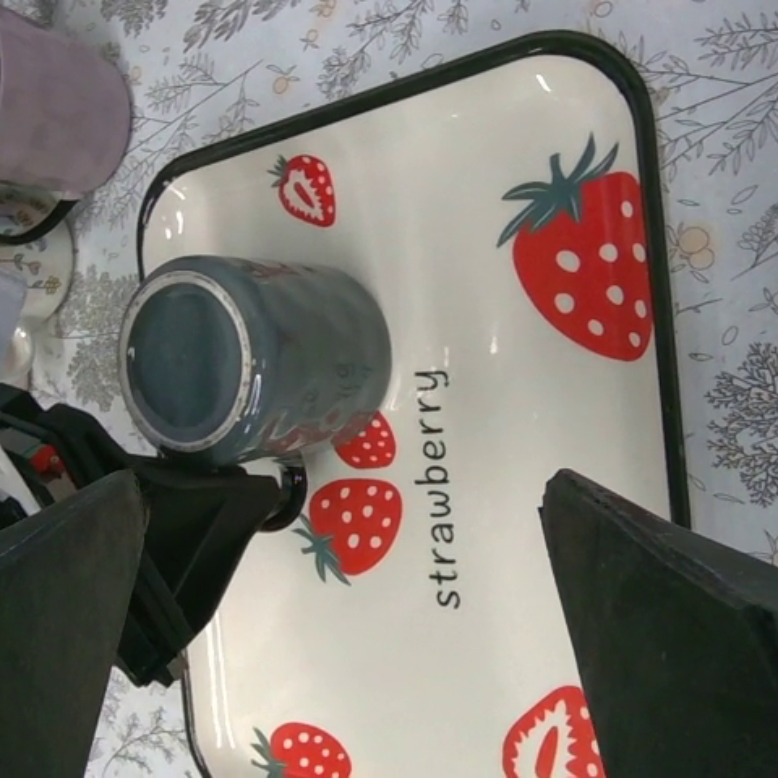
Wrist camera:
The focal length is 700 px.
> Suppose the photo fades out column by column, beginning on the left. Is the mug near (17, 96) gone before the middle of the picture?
yes
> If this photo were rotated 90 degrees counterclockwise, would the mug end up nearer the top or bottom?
bottom
